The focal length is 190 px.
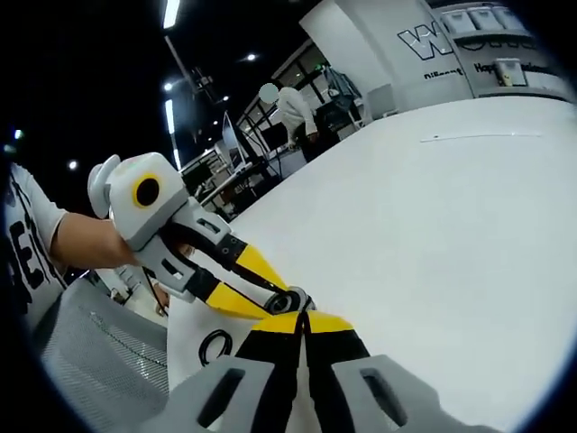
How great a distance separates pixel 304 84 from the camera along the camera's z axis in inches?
114.98

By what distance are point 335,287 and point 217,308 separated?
0.311 ft

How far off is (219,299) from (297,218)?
0.699ft

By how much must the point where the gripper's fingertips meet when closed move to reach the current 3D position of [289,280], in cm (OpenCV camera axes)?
(-1.2, -0.1, 6.5)

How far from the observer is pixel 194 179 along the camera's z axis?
9.927 feet

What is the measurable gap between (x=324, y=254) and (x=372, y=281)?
0.07 metres

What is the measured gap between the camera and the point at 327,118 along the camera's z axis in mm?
2245

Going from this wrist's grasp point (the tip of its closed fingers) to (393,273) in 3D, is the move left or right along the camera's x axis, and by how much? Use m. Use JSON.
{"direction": "right", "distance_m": 0.068}

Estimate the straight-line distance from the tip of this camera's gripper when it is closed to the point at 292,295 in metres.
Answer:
0.02

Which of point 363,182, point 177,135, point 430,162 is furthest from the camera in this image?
point 177,135

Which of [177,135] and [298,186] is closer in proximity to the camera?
[298,186]

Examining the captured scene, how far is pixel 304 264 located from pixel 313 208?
0.449 ft

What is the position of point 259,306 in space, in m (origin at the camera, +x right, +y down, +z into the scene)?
(-0.028, 0.062, 0.129)

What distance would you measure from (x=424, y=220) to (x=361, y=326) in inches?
4.44

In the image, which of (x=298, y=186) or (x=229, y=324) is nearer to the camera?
(x=229, y=324)

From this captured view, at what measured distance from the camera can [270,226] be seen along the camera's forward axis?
1.162 ft

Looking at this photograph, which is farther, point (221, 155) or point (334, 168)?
point (221, 155)

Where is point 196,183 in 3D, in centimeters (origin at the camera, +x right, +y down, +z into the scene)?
(-180.3, -69.5, 305.8)

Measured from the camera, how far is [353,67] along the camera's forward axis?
163.6 cm

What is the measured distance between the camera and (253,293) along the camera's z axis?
0.666ft

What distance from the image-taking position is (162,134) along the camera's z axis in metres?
2.85

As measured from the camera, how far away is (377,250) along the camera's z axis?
0.16 m

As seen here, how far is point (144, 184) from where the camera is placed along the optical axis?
0.10 meters

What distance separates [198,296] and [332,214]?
7.84 inches

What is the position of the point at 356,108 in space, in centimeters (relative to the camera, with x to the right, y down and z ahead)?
(71.6, -137.2, 194.3)

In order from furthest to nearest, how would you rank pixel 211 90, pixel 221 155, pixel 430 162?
pixel 221 155 → pixel 211 90 → pixel 430 162

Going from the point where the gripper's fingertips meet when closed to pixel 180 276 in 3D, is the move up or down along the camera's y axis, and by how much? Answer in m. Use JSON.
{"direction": "up", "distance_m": 0.019}
